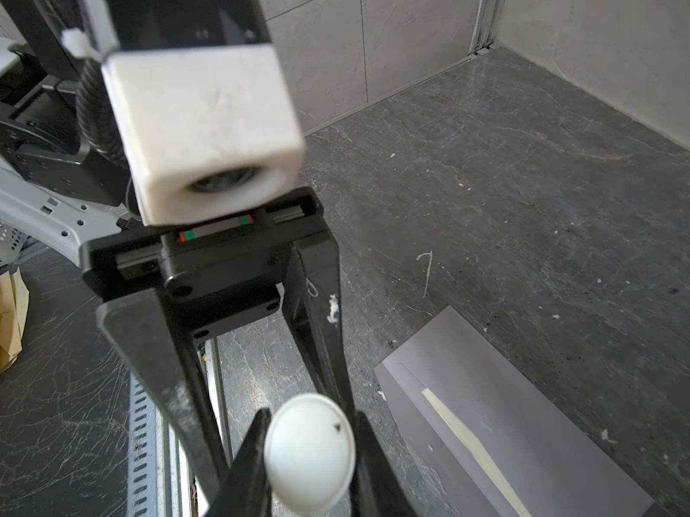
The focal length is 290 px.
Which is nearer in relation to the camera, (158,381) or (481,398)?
(158,381)

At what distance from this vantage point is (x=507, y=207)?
0.449 m

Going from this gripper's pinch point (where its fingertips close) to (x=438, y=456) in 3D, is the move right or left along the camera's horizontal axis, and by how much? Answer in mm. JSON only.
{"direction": "right", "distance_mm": 106}

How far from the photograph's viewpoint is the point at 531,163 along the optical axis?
1.582 ft

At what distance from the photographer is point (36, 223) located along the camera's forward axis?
0.874 feet

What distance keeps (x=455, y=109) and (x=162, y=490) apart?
0.717 m

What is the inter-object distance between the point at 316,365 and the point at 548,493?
297mm

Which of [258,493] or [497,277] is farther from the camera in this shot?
[497,277]

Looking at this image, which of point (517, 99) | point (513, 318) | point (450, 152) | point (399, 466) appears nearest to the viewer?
point (399, 466)

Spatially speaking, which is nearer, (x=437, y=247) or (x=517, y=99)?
(x=437, y=247)

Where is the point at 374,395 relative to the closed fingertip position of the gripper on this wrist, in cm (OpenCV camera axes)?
(4.4, 10.0, 25.2)

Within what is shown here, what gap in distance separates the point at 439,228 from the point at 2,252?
0.846 meters

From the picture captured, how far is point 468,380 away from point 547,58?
60.3cm

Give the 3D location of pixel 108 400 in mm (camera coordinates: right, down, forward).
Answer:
(-338, 191, 378)

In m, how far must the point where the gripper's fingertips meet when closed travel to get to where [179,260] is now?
0.076

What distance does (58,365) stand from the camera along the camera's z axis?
0.415 metres

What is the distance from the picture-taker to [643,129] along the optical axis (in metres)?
0.483

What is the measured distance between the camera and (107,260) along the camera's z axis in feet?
0.350

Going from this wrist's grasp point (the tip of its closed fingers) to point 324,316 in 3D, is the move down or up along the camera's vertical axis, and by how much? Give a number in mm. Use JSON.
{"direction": "up", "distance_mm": 28}

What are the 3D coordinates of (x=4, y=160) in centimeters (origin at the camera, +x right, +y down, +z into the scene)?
(-21.3, -5.8, 15.8)

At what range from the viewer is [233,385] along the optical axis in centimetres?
36.9

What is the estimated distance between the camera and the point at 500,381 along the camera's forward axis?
33.7 cm

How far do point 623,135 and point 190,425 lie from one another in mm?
648

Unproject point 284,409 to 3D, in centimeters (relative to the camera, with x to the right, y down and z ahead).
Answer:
(-1.7, 3.8, 7.7)

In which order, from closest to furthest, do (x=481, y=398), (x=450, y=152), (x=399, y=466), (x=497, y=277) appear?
(x=399, y=466)
(x=481, y=398)
(x=497, y=277)
(x=450, y=152)

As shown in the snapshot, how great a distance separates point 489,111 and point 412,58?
23.5 cm

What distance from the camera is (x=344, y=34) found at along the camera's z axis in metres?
0.575
